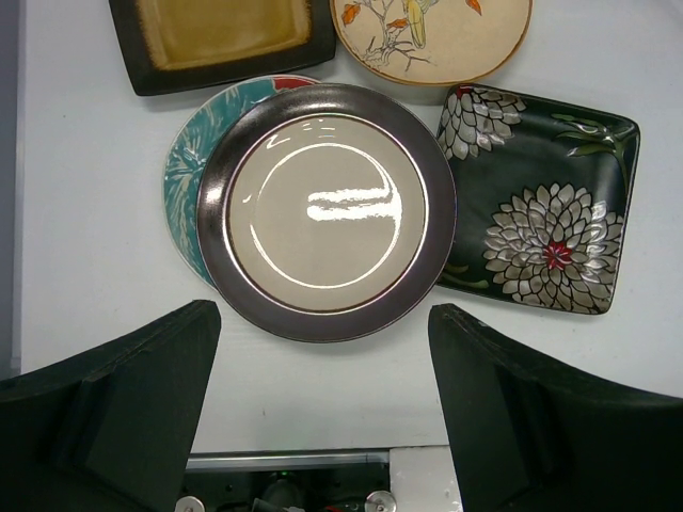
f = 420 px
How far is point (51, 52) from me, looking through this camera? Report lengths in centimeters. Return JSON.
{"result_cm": 39.9}
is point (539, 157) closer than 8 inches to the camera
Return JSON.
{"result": false}
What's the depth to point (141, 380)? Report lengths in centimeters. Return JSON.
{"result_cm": 9.1}
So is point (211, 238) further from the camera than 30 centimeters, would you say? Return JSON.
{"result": true}
